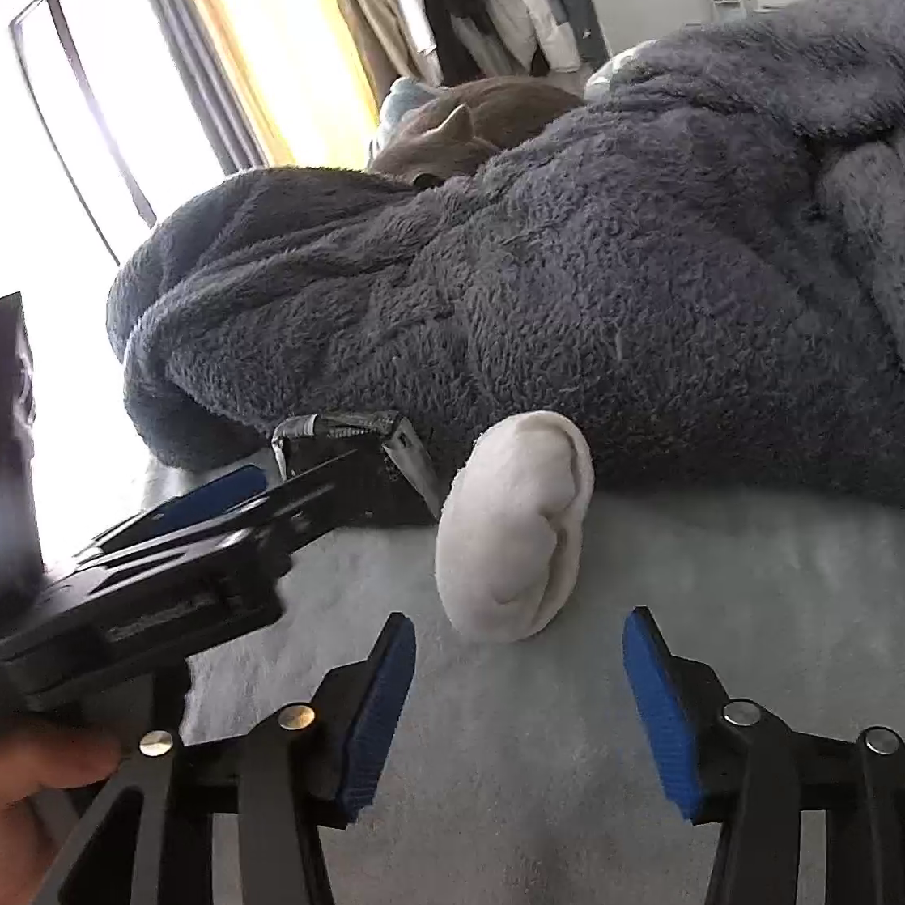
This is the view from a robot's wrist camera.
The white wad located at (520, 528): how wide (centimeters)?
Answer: Approximately 4.2 cm
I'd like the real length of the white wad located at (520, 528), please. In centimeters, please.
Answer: Approximately 7.1 cm
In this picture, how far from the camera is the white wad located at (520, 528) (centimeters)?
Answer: Approximately 13.5 cm
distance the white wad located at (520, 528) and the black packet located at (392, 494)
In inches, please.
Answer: Approximately 3.5 in
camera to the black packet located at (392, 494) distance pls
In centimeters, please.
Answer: Approximately 20.6 cm
